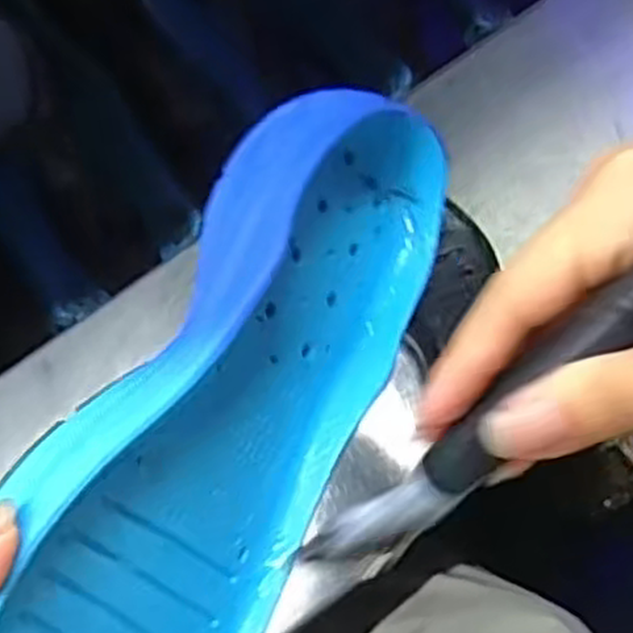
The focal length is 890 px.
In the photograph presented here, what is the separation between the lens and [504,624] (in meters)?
0.528

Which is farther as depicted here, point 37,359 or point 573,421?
point 37,359

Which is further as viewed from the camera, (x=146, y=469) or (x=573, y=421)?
(x=146, y=469)

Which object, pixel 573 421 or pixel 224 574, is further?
pixel 224 574

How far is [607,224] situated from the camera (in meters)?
0.200

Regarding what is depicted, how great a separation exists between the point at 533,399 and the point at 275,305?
0.125 meters

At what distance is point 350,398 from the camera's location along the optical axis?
32.8cm

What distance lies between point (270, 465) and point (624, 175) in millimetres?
159

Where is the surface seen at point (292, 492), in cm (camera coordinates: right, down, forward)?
(-0.8, 6.3, 31.0)

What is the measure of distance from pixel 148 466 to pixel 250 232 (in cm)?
8.1

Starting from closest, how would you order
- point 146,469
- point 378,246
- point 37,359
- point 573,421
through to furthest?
point 573,421, point 146,469, point 378,246, point 37,359

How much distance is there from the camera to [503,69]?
63.0 cm

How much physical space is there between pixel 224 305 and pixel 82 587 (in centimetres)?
9.3

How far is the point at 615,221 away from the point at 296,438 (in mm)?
150

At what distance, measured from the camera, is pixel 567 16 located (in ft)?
2.143

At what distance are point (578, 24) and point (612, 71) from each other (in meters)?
0.045

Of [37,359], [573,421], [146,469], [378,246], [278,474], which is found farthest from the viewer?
[37,359]

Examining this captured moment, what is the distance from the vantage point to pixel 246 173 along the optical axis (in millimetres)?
305

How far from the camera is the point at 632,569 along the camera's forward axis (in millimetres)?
1192

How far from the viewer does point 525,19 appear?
653 mm

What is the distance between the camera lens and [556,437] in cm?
19.8

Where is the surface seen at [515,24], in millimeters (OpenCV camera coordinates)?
(140, -204, 650)

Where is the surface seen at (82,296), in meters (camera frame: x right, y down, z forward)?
(-0.163, -0.012, 0.627)
